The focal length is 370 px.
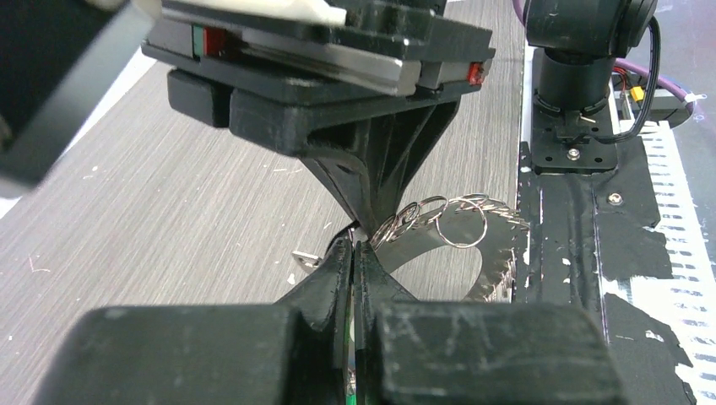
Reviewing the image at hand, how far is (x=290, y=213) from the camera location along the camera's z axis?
39.6 centimetres

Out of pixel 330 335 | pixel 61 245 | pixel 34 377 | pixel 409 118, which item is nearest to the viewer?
pixel 330 335

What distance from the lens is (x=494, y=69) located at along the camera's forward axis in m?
0.458

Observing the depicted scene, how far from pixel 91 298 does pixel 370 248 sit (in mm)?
402

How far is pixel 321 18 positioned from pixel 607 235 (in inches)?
12.05

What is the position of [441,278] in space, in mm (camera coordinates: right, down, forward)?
(70, 62, 306)

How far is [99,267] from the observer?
42.1cm

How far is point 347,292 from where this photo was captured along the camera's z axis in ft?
0.314

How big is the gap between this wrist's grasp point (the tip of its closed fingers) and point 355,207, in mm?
17

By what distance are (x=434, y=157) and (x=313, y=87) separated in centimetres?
32.9

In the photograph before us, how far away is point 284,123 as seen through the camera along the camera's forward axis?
8.0cm

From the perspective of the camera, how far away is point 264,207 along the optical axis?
41.1 centimetres

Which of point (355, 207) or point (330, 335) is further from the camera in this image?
point (355, 207)

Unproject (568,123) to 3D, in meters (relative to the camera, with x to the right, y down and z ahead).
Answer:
(0.208, -0.080, 0.357)

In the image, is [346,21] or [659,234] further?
[659,234]

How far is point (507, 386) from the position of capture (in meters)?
0.030

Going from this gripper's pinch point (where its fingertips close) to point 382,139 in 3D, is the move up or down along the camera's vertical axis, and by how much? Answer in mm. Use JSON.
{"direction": "up", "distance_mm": 43}

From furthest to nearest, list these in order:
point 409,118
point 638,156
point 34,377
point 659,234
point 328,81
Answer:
1. point 34,377
2. point 638,156
3. point 659,234
4. point 409,118
5. point 328,81

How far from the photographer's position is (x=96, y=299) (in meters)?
0.390

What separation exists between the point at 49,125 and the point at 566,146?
38.6 cm

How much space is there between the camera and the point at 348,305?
0.309ft

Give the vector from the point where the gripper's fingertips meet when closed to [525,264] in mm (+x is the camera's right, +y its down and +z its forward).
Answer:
(138, 30, 145)

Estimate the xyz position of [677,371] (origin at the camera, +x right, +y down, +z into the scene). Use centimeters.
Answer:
(19.9, 10.4, 22.5)

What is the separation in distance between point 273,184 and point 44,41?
392 millimetres

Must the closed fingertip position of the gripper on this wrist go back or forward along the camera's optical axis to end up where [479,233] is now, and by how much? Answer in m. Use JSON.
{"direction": "forward", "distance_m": 0.027}

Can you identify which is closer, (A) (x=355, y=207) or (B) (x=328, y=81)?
(B) (x=328, y=81)
